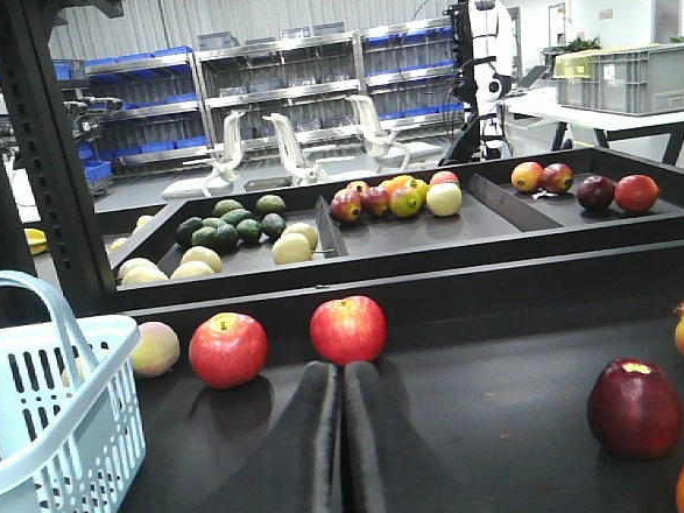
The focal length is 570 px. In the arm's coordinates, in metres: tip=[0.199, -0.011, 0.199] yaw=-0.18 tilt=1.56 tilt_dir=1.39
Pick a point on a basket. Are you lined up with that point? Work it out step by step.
Basket: pixel (57, 449)
Spot straight below the gripper: below the image
Gap right in the image ≈ -0.213 m
Gap up in the image ≈ 0.231 m
Image right, in the arm's axes = (cos(yaw), sin(yaw)) = (cos(-0.18), sin(-0.18)) = (0.984, -0.179)
Image up, in the arm's axes = (-sin(yaw), cos(yaw)) = (0.179, 0.984)
Move = gap right × image right + gap up × image up = -0.213 × (0.984, -0.179) + 0.231 × (0.179, 0.984) = (-0.168, 0.265) m
New position = tip + move = (0.199, -0.011) + (-0.168, 0.265) = (0.031, 0.254) m
Length of the move = √((-0.168)² + 0.265²) = 0.314 m
Lined up (within 0.02 m)? 0.314 ≥ 0.02, so no
